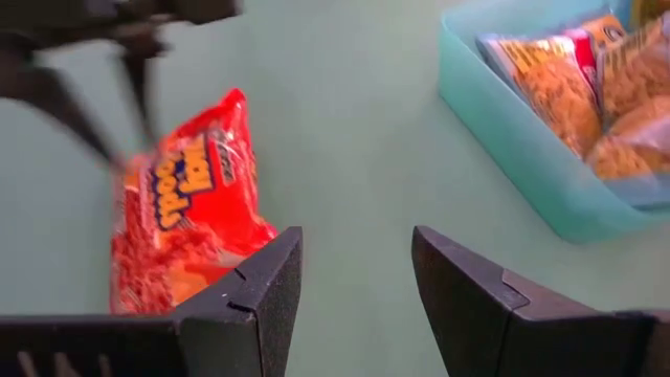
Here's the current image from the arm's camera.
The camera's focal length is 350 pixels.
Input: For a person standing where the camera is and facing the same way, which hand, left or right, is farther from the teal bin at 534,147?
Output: left
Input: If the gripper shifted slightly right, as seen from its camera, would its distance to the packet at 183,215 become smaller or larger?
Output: larger
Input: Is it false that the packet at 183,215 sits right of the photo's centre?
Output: yes
